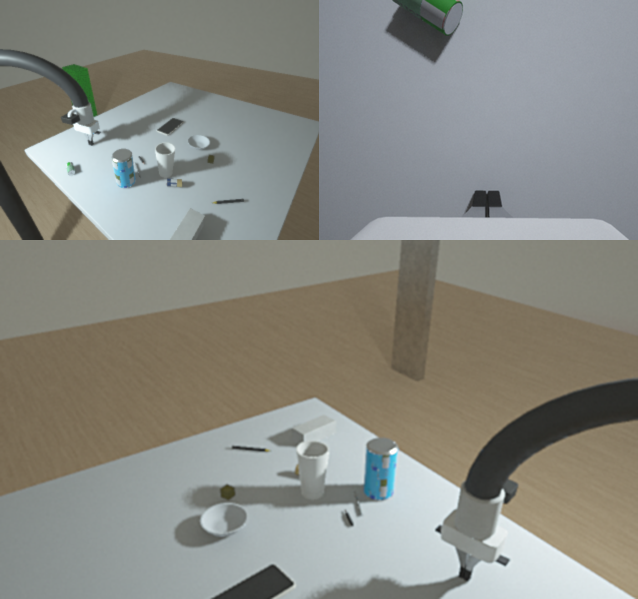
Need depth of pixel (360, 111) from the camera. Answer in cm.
15.6

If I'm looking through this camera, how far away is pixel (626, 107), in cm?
14.6

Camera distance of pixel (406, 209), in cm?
15.4

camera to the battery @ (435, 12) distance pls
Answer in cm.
12.9

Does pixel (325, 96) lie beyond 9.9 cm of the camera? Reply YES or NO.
YES.

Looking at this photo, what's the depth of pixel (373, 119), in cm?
15.6

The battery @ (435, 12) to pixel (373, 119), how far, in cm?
9.9

